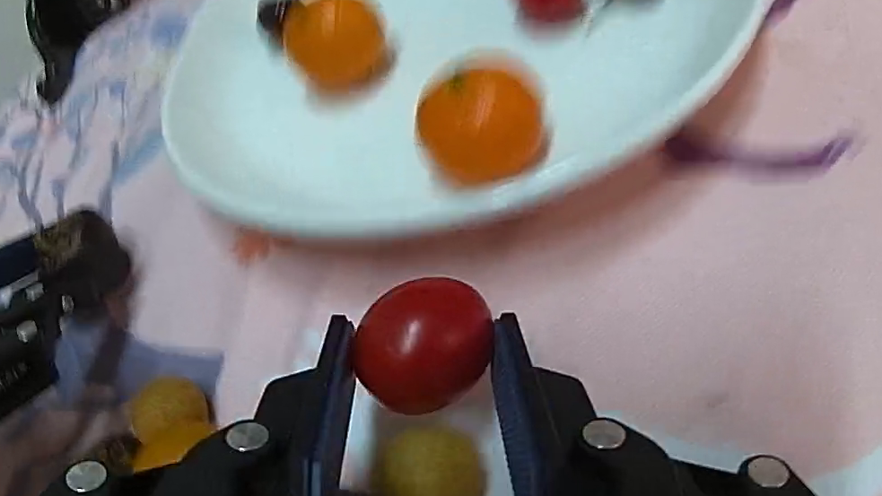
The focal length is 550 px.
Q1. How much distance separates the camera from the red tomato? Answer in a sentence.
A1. I'd estimate 11.2cm.

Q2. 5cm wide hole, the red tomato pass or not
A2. Yes.

